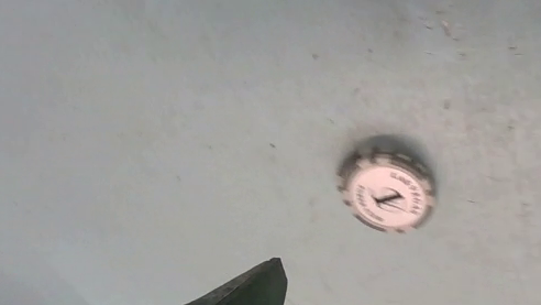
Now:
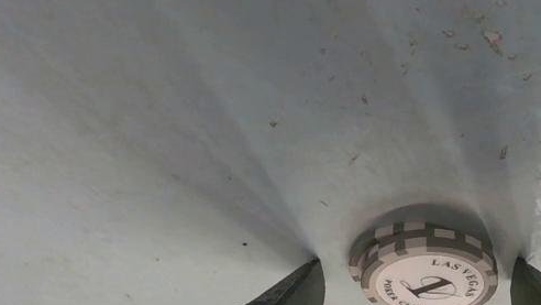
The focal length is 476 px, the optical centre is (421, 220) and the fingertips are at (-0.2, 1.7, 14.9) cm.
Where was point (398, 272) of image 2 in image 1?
[368, 180]
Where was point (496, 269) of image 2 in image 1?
[435, 193]
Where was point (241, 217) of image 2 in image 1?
[276, 123]
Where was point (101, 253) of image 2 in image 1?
[174, 136]
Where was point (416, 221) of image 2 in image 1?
[388, 147]
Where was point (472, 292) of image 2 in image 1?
[415, 209]
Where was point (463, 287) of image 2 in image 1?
[409, 203]
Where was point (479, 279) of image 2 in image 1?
[421, 197]
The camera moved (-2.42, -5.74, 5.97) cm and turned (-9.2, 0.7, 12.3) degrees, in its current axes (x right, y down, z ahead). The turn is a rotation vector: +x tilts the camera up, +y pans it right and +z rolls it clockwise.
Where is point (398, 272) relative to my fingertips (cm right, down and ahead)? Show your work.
In image 1: (368, 180)
Lens distortion: small
Without the rotation = (368, 180) rotated by (9.2, -0.7, -12.3) degrees = (345, 115)
Shift in y = 115 - 272 = -157 px
Pixels from centre = 115 - 220 = -105 px
Depth = (focal length * move down - pixels from centre * move ahead) / shift = (476 * (-5.74) - (-105) * 5.97) / (-157) = (-2732.24 - (-626.85)) / (-157) = -2105.39 / (-157) = 13.4 cm
Right of the camera = (x - centre x) * depth / focal length = (398 - 421) * 13.4 / 476 = -0.6 cm
Down from the camera = (y - centre y) * depth / focal length = (272 - 220) * 13.4 / 476 = 1.5 cm
Offset = (right, down, depth) - fingertips = (-0.6, 1.5, 13.4) - (-0.2, 1.7, 14.9) = (-0.4, -0.2, -1.5) cm
Between the fingers? maybe
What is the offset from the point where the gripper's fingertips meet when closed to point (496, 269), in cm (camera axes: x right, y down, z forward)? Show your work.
In image 1: (435, 193)
Lens distortion: small
Without the rotation = (435, 193) rotated by (9.2, -0.7, -12.3) degrees = (415, 114)
Shift in y = 114 - 269 = -155 px
Pixels from centre = 114 - 220 = -106 px
Depth = (focal length * move down - pixels from centre * move ahead) / shift = (476 * (-5.74) - (-106) * 5.97) / (-155) = (-2732.24 - (-632.82)) / (-155) = -2099.42 / (-155) = 13.5 cm
Right of the camera = (x - centre x) * depth / focal length = (496 - 421) * 13.5 / 476 = 2.1 cm
Down from the camera = (y - centre y) * depth / focal length = (269 - 220) * 13.5 / 476 = 1.4 cm
Offset = (right, down, depth) - fingertips = (2.1, 1.4, 13.5) - (-0.2, 1.7, 14.9) = (2.3, -0.3, -1.4) cm
Between the fingers? maybe
